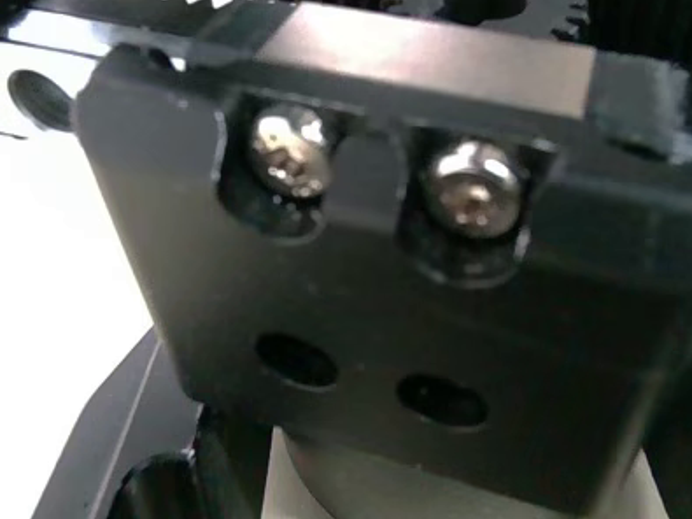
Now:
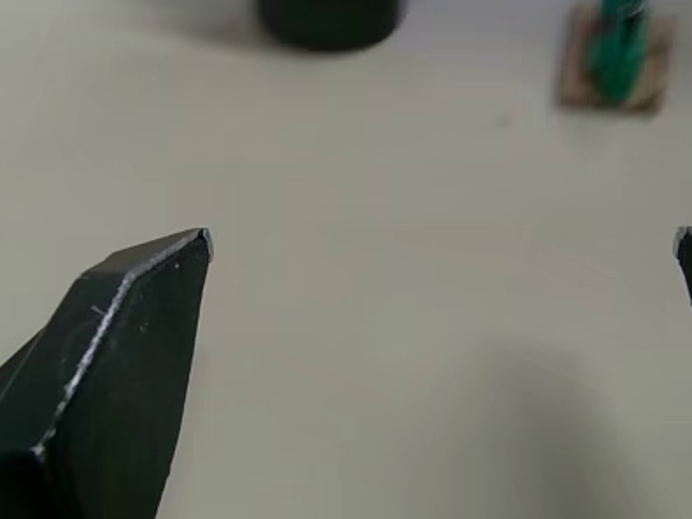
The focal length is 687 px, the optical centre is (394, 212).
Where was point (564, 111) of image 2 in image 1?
out of view
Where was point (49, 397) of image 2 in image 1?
on the gripper
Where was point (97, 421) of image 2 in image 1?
on the gripper
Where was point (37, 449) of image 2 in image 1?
on the gripper
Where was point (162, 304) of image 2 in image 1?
on the gripper
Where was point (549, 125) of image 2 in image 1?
out of view
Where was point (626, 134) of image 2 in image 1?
out of view
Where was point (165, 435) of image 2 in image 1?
on the gripper
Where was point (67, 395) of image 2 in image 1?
on the gripper
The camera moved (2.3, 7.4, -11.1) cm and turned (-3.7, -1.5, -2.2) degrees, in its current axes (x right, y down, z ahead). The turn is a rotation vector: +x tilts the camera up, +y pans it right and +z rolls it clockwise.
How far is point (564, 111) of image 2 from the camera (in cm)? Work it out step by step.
In image 1: out of view, so can't triangulate
Estimated depth ≈ 18.4 cm
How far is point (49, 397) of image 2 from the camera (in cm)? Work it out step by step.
In image 1: it moves with the camera, so can't triangulate
Estimated depth ≈ 6.0 cm
